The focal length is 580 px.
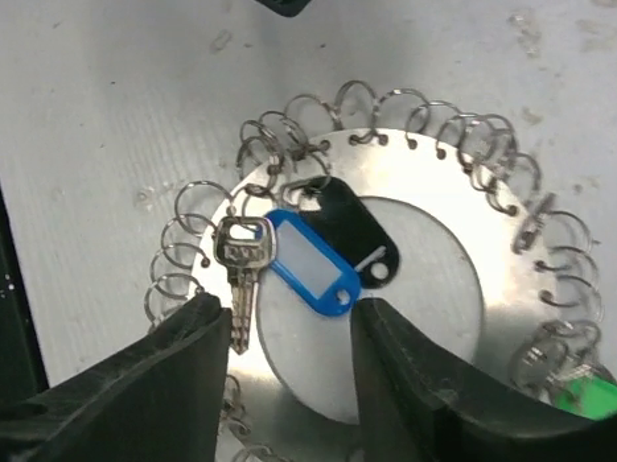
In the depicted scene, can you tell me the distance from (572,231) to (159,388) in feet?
0.594

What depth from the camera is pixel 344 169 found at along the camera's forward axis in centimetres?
22.8

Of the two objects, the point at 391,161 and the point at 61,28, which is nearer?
the point at 391,161

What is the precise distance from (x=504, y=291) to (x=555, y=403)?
0.045 meters

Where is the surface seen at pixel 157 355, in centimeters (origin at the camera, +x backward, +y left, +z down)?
(-9.8, 2.6, 2.1)

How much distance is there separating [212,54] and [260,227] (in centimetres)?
7.6

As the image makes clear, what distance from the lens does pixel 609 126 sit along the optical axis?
22.0cm

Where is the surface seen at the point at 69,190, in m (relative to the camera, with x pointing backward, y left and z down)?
(-0.238, 0.100, -0.017)

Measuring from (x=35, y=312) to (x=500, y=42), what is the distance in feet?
0.713

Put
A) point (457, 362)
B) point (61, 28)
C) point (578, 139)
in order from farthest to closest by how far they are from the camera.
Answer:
point (61, 28) > point (578, 139) > point (457, 362)

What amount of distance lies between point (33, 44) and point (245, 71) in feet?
0.313

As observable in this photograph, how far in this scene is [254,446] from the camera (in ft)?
0.719

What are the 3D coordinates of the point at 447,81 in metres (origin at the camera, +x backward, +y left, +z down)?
(-0.228, -0.055, -0.059)

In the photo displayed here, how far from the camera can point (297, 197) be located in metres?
0.228

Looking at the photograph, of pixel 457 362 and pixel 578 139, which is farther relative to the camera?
pixel 578 139

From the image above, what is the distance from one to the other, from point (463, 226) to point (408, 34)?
0.080 metres

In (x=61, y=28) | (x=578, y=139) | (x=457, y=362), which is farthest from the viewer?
(x=61, y=28)

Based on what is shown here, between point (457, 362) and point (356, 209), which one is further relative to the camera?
point (356, 209)

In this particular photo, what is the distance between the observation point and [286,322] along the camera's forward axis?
8.79 inches

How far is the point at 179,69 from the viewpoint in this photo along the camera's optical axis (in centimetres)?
23.9

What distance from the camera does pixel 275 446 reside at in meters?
0.218

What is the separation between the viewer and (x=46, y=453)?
0.044 metres

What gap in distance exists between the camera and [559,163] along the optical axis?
22.0cm
